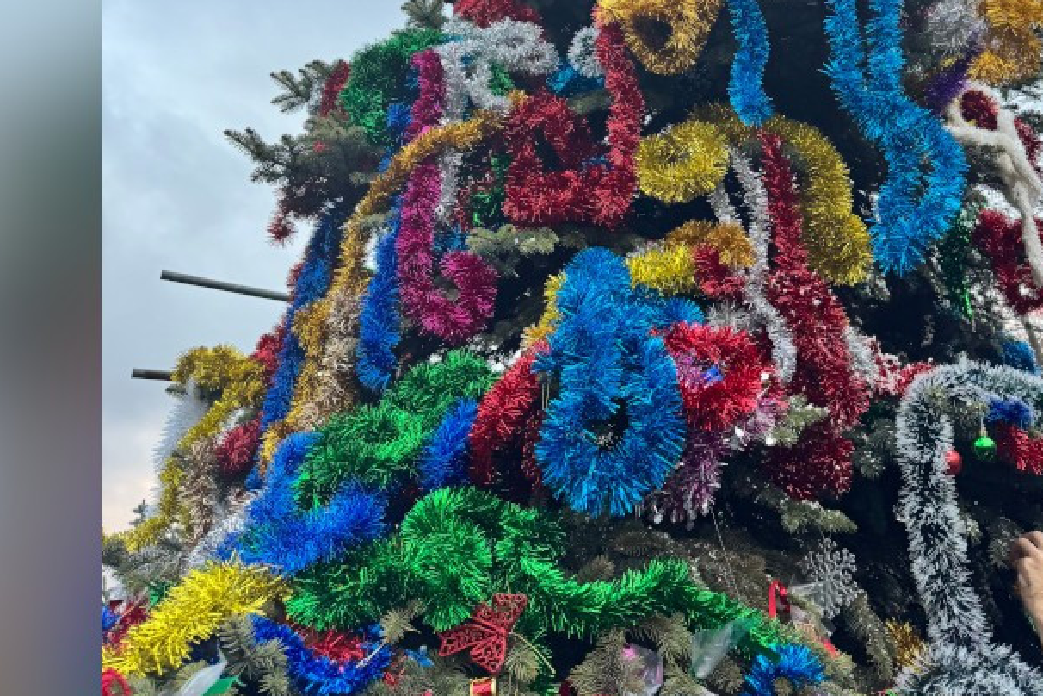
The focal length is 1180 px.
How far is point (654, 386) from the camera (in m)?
1.855
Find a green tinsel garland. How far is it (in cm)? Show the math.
Location: (391, 428)
Endpoints: (300, 493), (484, 360)
Apparent span = sqrt((484 - 300)**2 + (493 - 360)**2) = 227 px
Actual span ~ 39.2 cm
Depth = focal length * actual span / apparent span = 1180 * 39.2 / 227 = 203.8 cm
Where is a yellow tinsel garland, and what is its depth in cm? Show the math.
Location: (229, 398)
Endpoints: (138, 548), (236, 350)
Apparent span = sqrt((236 - 138)**2 + (548 - 350)**2) = 221 px
Actual span ~ 45.0 cm
Depth = focal length * actual span / apparent span = 1180 * 45.0 / 221 = 240.3 cm
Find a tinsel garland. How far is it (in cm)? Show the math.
Location: (501, 562)
Endpoints: (307, 576), (770, 624)
Apparent span = sqrt((770 - 307)**2 + (624 - 576)**2) = 465 px
Actual span ~ 69.5 cm
Depth = focal length * actual span / apparent span = 1180 * 69.5 / 465 = 176.4 cm
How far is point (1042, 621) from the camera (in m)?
1.987
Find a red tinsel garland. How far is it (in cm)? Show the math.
Location: (811, 343)
Endpoints: (777, 136), (833, 493)
Apparent span = sqrt((833 - 777)**2 + (493 - 136)**2) = 361 px
Actual span ~ 63.6 cm
Depth = focal length * actual span / apparent span = 1180 * 63.6 / 361 = 207.9 cm
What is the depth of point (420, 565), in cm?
174.0
